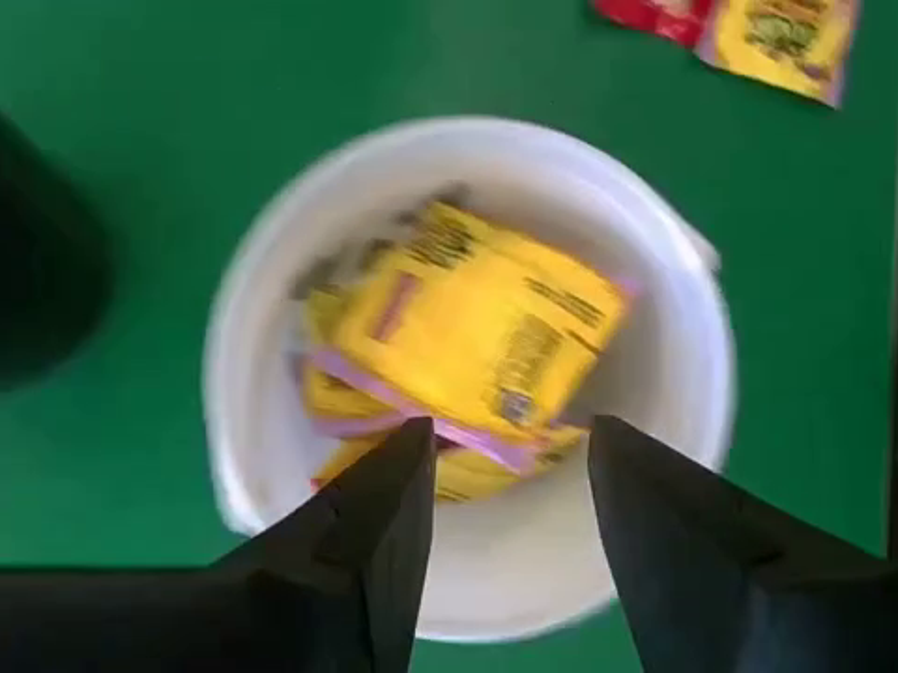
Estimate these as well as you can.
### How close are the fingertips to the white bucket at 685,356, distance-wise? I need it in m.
0.100 m.

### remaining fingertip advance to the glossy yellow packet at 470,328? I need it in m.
0.090 m.

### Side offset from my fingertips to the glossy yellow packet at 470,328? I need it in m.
0.009 m left.

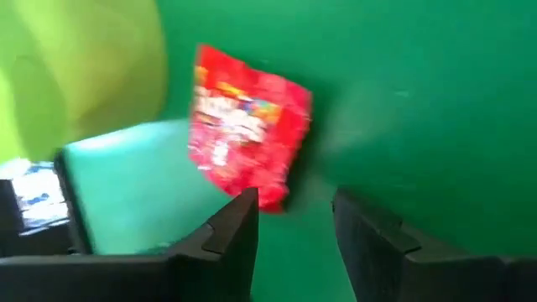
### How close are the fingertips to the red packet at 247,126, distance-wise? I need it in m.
0.040 m.

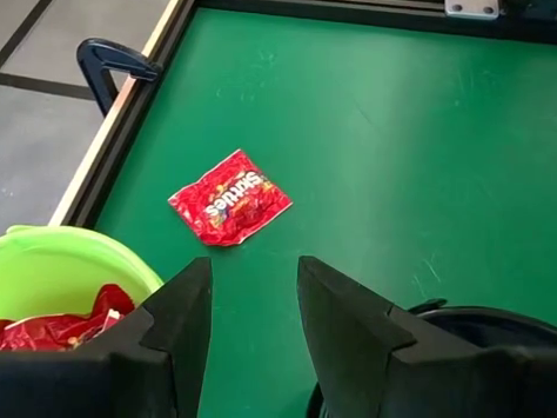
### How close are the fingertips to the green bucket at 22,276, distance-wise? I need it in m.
0.177 m.

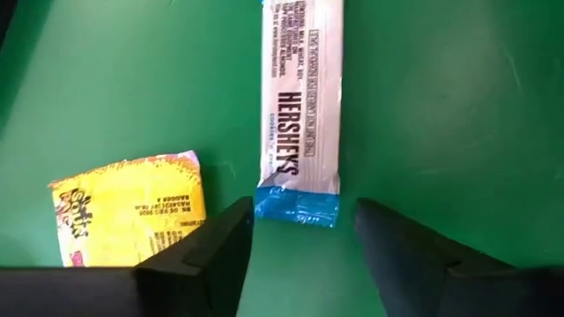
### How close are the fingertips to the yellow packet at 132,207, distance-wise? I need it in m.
0.073 m.

